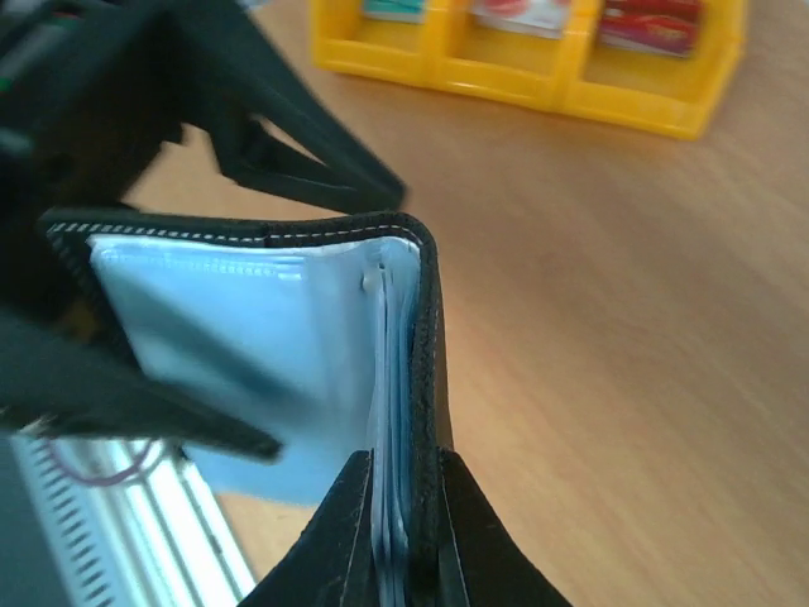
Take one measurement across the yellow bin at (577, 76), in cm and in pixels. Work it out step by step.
True size ≈ 35.1 cm
Edges: (326, 69), (735, 69)
Size in the image = 735 − 326 = 409 px
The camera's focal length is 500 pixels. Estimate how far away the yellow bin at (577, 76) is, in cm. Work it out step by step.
Depth = focal length × true size ÷ size in the image = 500 × 35.1 ÷ 409 = 42.9 cm
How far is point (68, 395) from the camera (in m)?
0.099
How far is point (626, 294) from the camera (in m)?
0.406
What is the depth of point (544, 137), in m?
0.459
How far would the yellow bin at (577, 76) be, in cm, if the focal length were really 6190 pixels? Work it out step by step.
Depth = focal length × true size ÷ size in the image = 6190 × 35.1 ÷ 409 = 531.2 cm
